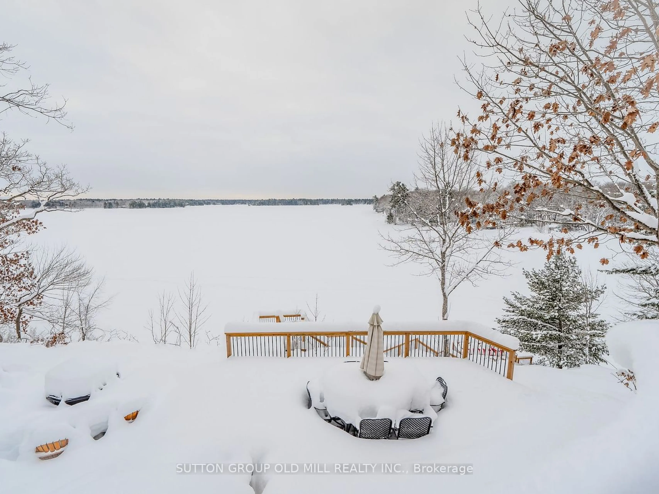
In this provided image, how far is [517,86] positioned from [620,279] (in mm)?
24142

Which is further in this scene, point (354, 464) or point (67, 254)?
point (67, 254)

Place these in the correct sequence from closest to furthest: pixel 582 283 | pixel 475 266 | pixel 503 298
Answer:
pixel 475 266
pixel 503 298
pixel 582 283

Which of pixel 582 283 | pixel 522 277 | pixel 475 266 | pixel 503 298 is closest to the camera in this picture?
pixel 475 266

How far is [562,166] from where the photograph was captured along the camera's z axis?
388cm

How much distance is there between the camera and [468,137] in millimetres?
4717

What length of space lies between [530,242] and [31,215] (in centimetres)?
1168

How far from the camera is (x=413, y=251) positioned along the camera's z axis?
10145mm

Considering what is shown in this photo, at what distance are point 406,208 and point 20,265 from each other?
2003cm

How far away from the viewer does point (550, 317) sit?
11532 millimetres

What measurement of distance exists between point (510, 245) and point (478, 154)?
3200mm

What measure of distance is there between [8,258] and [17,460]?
40.3 feet

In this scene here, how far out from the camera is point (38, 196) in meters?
7.90

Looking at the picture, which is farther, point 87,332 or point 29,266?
point 87,332

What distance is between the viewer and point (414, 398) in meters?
4.95

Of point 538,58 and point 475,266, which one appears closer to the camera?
point 538,58

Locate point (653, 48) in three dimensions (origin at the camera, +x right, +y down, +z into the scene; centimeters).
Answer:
(426, -261, 371)

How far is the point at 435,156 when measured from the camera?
32.8ft

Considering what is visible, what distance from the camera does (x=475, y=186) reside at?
39.6ft

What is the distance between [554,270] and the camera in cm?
1160

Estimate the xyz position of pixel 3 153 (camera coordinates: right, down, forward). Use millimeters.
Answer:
(-8083, -2314, 6705)

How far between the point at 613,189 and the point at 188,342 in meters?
19.0

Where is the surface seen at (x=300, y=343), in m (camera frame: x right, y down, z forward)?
(-1.03, 3.40, 9.72)
